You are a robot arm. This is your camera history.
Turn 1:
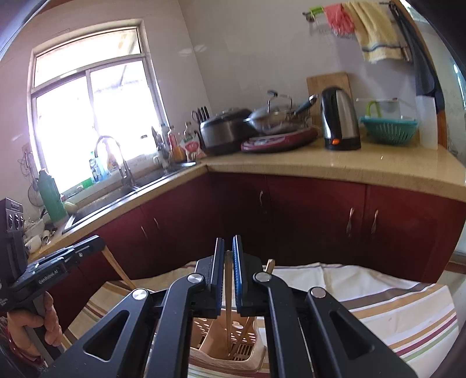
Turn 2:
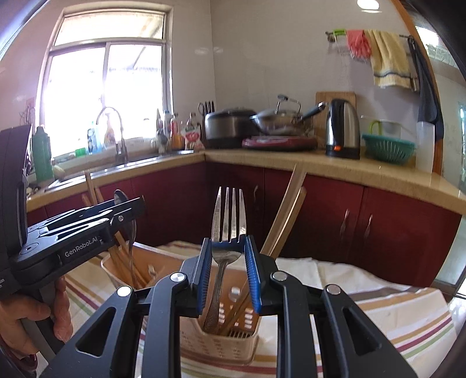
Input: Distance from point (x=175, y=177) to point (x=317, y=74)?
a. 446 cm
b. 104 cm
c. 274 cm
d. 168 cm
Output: b
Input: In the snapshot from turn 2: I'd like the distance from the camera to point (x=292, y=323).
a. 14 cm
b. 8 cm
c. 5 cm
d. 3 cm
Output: c
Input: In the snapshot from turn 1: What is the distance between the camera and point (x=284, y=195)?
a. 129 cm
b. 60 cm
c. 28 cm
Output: b
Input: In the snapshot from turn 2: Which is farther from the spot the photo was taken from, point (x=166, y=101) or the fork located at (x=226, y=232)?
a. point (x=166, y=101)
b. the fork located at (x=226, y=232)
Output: a
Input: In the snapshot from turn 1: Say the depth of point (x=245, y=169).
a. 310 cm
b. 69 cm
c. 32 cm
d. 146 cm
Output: b
